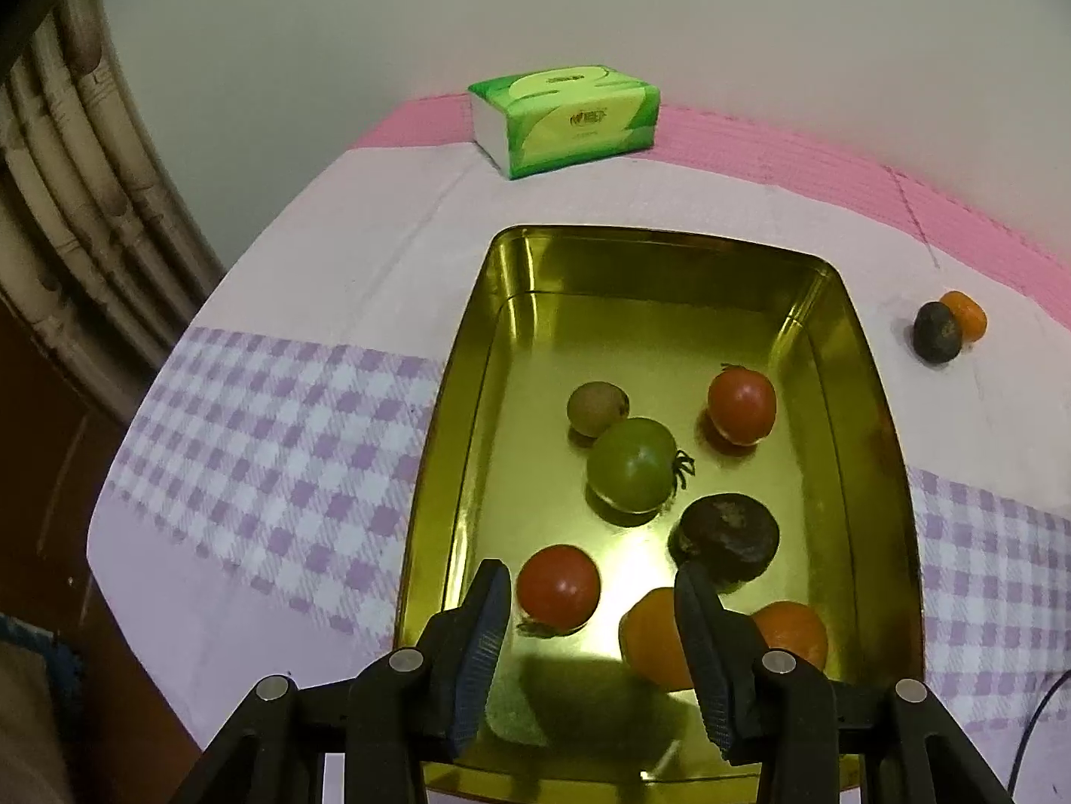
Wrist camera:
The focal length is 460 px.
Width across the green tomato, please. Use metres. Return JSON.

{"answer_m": 0.03}

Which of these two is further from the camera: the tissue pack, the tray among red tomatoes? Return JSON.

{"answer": "tissue pack"}

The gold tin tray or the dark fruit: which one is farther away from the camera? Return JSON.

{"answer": "gold tin tray"}

